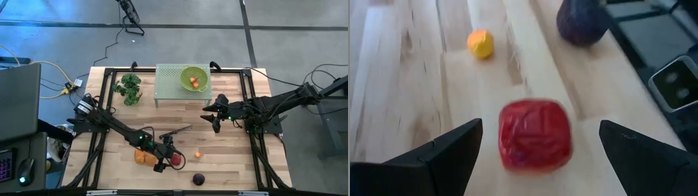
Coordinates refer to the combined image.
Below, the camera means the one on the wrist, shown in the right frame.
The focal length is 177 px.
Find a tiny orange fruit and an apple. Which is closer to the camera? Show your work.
Tiny orange fruit: at (481, 44), depth ≈ 19.3 cm
Apple: at (535, 135), depth ≈ 12.2 cm
Comparison: 12.2 < 19.3
Answer: apple
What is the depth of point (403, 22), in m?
0.233
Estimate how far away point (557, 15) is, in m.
0.216
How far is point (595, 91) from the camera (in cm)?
20.1
